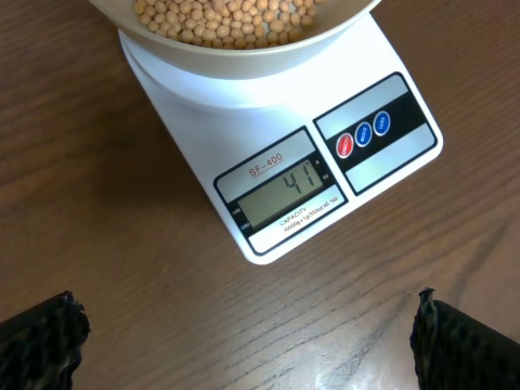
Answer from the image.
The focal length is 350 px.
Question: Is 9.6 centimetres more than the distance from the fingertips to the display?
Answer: No

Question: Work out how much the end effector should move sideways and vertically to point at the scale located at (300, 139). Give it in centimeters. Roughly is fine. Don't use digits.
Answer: Right: three centimetres, then up: one centimetre

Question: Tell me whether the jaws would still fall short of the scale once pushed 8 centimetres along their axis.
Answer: Yes

